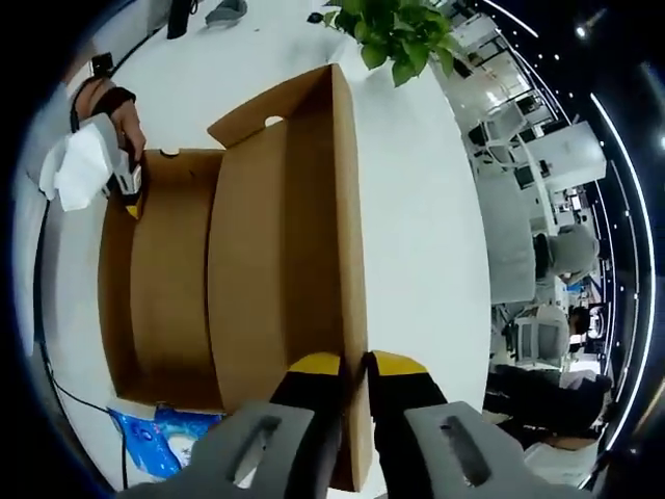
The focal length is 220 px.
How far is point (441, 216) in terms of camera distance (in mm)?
523

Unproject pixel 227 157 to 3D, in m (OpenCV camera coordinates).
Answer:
(-0.133, -0.108, 0.205)

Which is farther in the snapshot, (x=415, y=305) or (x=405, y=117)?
(x=405, y=117)

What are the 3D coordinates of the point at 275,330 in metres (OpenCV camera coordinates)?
(-0.054, 0.060, 0.157)

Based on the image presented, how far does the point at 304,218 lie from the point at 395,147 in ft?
1.402

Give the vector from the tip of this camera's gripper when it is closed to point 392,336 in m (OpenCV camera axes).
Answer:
(0.079, 0.104, 0.264)

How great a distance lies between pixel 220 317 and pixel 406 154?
523 mm

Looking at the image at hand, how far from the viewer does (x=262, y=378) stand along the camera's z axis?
0.156 meters

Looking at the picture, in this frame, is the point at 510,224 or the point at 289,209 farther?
the point at 510,224

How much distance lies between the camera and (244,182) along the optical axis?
18.8cm

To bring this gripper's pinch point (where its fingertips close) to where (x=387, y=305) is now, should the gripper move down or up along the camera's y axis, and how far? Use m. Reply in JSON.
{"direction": "down", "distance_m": 0.042}

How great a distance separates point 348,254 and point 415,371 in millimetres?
65

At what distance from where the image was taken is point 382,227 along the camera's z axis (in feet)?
1.374

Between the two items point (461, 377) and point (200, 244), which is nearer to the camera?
point (200, 244)

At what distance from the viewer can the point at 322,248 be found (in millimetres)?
152

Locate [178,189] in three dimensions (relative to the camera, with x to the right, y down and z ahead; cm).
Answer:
(-23.3, -8.9, 23.2)

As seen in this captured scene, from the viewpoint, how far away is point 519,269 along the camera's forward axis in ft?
1.904

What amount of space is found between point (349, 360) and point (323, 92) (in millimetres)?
210

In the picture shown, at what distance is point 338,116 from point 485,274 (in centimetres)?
70.0

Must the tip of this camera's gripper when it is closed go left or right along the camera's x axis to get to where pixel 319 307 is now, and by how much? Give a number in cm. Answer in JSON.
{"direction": "left", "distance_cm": 2.9}

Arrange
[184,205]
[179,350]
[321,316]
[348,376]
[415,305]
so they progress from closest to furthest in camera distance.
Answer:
[348,376]
[321,316]
[179,350]
[184,205]
[415,305]

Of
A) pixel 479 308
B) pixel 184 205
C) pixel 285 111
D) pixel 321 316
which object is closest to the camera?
pixel 321 316

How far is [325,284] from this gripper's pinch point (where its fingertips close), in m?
0.046

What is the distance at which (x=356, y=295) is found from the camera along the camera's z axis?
111mm

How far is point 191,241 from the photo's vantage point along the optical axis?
0.243m

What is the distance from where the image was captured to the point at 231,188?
0.193 m

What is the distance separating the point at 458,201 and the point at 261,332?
0.633m
